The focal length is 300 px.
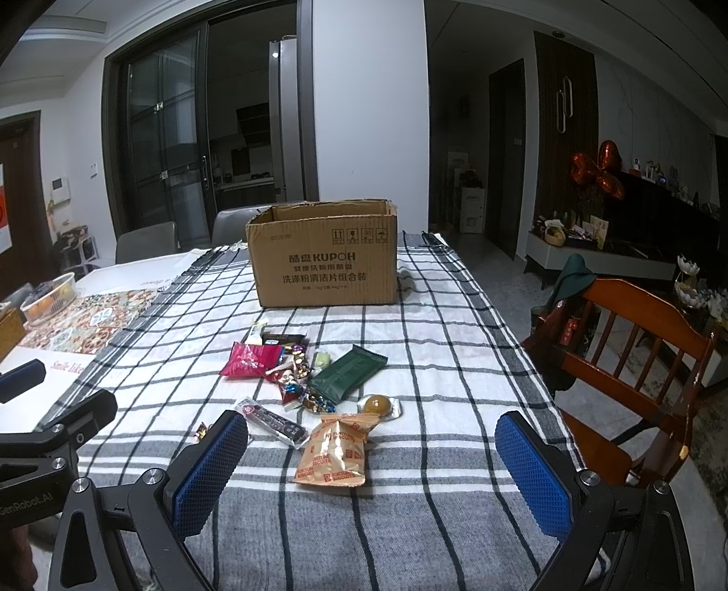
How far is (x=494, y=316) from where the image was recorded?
0.44m

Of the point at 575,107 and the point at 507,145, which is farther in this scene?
the point at 507,145

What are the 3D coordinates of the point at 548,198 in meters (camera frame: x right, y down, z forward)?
(1.572, -0.878, 2.160)

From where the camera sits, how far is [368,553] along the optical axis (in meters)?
0.16

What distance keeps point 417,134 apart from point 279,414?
59.75 inches

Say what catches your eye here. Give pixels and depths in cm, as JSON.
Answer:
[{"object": "dark green packet", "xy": [350, 377], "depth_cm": 32.8}, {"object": "long dark bar", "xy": [272, 421], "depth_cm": 26.4}, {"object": "round yellow sweet", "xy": [378, 404], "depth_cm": 28.6}, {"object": "orange biscuit bag", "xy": [336, 451], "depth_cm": 21.3}, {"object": "tabletop", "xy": [416, 534], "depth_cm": 17.1}]

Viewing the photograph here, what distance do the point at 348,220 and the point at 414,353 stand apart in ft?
0.68

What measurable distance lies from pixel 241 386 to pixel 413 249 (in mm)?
553

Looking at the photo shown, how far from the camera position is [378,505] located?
0.20 metres

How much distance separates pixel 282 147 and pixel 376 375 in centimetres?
172.6

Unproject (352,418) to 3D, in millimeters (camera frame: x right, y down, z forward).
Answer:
(-10, 104, 242)

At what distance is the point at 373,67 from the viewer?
123.5 cm

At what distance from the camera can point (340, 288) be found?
1.572 ft

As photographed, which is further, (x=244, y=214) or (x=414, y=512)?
(x=244, y=214)

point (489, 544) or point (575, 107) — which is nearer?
point (489, 544)

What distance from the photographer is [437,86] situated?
3.11 meters

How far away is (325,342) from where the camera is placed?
1.336ft

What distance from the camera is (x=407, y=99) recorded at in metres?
1.31
